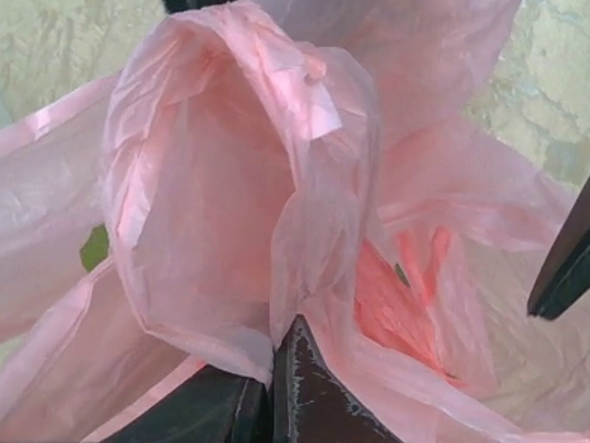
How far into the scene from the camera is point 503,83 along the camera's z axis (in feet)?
1.227

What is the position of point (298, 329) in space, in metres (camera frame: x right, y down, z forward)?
(0.001, 0.021, 0.124)

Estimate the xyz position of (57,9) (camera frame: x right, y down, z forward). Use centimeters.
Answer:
(-13.2, -11.8, 36.2)

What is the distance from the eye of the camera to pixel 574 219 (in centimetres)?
13.9

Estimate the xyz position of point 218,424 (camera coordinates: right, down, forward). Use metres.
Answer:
(-0.010, 0.025, 0.082)

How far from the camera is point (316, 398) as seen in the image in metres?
0.091

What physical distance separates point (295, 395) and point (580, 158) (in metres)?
0.327

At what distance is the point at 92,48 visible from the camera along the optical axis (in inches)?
14.14

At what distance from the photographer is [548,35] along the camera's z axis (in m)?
0.383

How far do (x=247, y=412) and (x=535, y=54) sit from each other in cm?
35.0

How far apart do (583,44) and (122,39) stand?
10.67 inches

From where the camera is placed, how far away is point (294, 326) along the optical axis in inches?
4.92

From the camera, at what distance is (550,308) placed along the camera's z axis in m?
0.141

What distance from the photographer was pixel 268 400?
96mm

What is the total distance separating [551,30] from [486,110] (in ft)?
0.225

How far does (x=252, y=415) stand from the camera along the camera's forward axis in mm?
88
